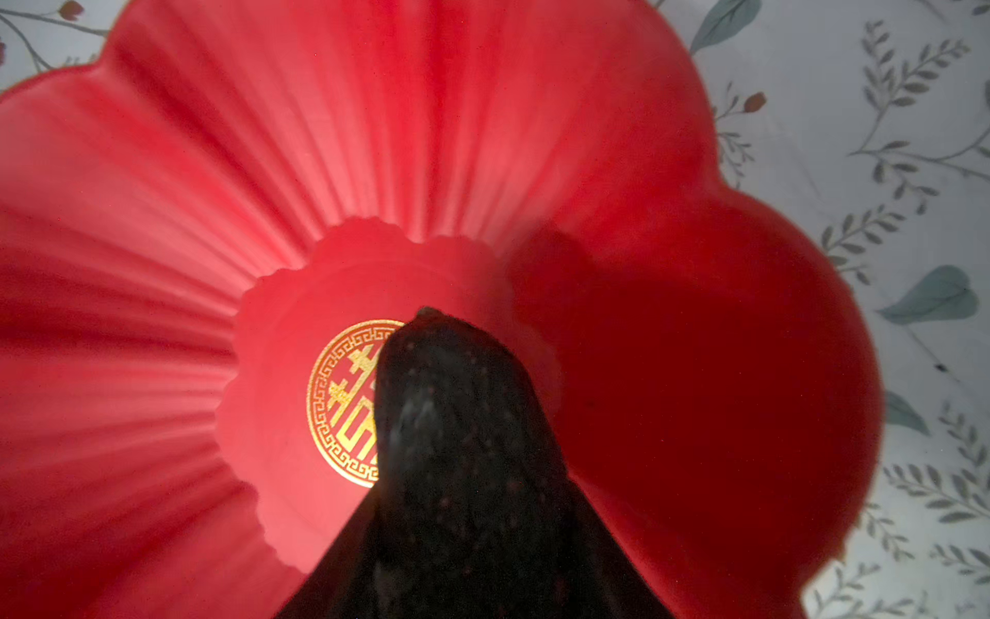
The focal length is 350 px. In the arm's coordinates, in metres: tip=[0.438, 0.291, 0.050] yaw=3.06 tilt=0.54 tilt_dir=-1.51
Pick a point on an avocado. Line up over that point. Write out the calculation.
Avocado: at (460, 429)
Going straight down, the gripper lands at: (473, 499)
Error right in the image ≈ 0.000 m
Error up in the image ≈ 0.025 m
Image right, in the arm's axes = (cos(yaw), sin(yaw)) = (cos(3.06), sin(3.06)) = (-0.997, 0.082)
Image up, in the arm's axes = (-sin(yaw), cos(yaw)) = (-0.082, -0.997)
Move = error right · image right + error up · image up = 0.000 · (-0.997, 0.082) + 0.025 · (-0.082, -0.997) = (-0.002, -0.025) m
Target = tip + move = (0.438, 0.291) + (-0.002, -0.025) = (0.436, 0.266) m
Length of the move = √((-0.002)² + (-0.025)²) = 0.025 m
Lined up to begin with (within 0.02 m)? 0.025 ≥ 0.02, so no
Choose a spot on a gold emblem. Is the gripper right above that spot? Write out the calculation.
Gold emblem: at (344, 401)
Going straight down, the gripper lands at: (473, 499)
Error right in the image ≈ -0.053 m
Error up in the image ≈ 0.017 m
Image right, in the arm's axes = (cos(yaw), sin(yaw)) = (cos(3.06), sin(3.06)) = (-0.997, 0.082)
Image up, in the arm's axes = (-sin(yaw), cos(yaw)) = (-0.082, -0.997)
Move = error right · image right + error up · image up = -0.053 · (-0.997, 0.082) + 0.017 · (-0.082, -0.997) = (0.051, -0.021) m
Target = tip + move = (0.438, 0.291) + (0.051, -0.021) = (0.489, 0.270) m
Length of the move = √(0.051² + (-0.021)²) = 0.055 m
Lined up (within 0.02 m)? 0.055 ≥ 0.02, so no
